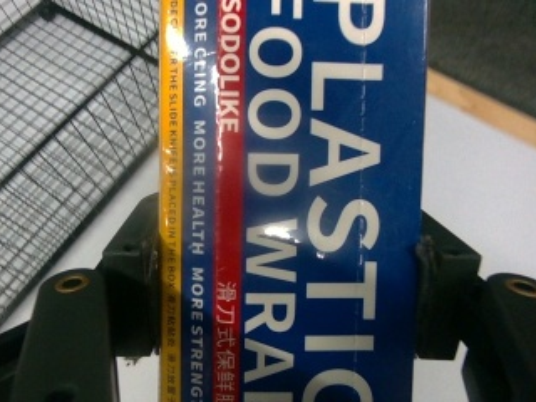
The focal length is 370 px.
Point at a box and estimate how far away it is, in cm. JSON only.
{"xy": [293, 76], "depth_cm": 6.2}
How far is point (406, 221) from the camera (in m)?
0.065
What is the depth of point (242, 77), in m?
0.062
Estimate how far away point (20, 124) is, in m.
0.319
